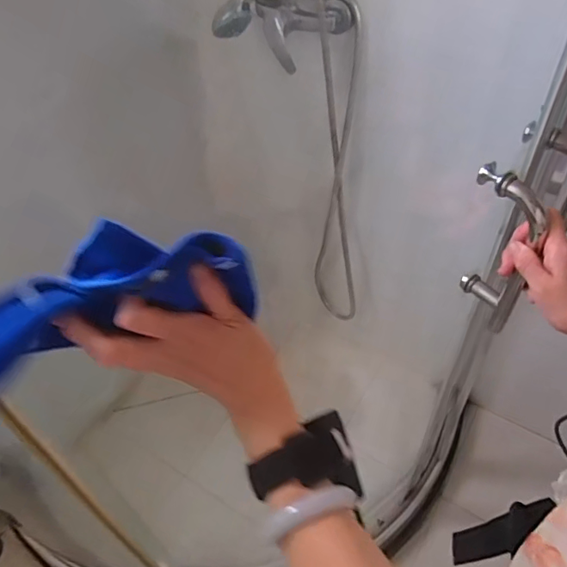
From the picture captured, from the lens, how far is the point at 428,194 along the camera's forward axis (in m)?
1.15

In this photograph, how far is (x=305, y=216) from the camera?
1.22m

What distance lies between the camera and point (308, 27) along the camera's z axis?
2.678 ft

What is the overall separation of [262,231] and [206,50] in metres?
0.46

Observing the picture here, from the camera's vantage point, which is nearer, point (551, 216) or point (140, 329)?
point (140, 329)

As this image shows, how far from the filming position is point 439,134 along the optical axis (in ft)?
3.32

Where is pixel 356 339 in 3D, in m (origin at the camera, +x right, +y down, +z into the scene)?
(0.210, 0.155, 1.429)

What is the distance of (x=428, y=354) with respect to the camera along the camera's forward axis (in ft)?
4.67

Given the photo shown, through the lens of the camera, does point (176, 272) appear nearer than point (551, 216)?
Yes

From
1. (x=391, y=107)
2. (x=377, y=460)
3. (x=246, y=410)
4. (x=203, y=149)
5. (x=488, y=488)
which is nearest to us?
(x=246, y=410)

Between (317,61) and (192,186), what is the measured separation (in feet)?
1.34

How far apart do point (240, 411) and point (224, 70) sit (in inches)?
30.56

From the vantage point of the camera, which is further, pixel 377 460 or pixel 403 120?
pixel 377 460

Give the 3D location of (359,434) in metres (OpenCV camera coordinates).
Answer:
(0.207, 0.407, 1.377)

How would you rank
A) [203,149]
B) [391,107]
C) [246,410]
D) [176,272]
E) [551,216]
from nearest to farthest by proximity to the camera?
1. [176,272]
2. [246,410]
3. [551,216]
4. [391,107]
5. [203,149]

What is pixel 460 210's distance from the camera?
1.17 metres

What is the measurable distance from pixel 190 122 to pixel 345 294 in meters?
0.59

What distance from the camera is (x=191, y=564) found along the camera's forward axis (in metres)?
1.08

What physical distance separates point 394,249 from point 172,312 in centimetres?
100.4

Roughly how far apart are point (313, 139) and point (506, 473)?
92.8 centimetres

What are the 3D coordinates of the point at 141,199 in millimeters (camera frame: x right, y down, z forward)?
(-310, -188, 1108)

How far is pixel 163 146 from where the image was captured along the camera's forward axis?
1.08 m

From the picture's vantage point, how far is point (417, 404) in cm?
140.1
